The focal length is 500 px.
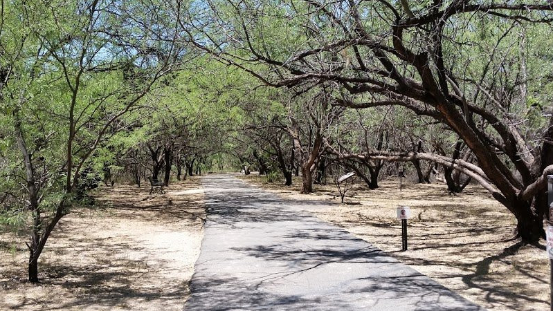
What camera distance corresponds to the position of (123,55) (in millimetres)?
8593

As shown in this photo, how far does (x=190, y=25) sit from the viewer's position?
30.0 feet

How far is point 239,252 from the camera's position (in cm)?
1003

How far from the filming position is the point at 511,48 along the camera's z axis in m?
12.1

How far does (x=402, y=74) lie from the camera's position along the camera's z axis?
12525 millimetres

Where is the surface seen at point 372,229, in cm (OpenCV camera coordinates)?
(255, 198, 1348)

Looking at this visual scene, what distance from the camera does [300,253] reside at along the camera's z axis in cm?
977

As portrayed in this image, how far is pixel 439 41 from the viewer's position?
28.0 feet

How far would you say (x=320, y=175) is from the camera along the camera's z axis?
1505 inches

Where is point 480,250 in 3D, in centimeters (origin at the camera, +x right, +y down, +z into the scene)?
(400, 187, 1006)

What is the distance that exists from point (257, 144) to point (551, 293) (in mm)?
33834

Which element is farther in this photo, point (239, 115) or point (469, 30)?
point (239, 115)

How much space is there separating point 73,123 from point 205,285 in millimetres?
3099

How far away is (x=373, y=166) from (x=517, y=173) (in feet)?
63.1

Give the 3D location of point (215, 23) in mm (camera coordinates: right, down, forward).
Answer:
(-1198, -2598, 9737)

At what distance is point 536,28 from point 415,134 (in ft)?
39.8

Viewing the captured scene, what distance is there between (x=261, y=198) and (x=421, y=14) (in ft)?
57.8

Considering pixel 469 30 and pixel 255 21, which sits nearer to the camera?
pixel 255 21

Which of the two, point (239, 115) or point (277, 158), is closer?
point (239, 115)

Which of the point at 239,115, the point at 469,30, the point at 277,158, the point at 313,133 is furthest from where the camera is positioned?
the point at 277,158

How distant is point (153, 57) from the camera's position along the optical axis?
926 centimetres

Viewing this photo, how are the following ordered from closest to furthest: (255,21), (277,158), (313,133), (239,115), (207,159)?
(255,21) → (239,115) → (313,133) → (277,158) → (207,159)

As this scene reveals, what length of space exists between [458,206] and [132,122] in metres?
14.1
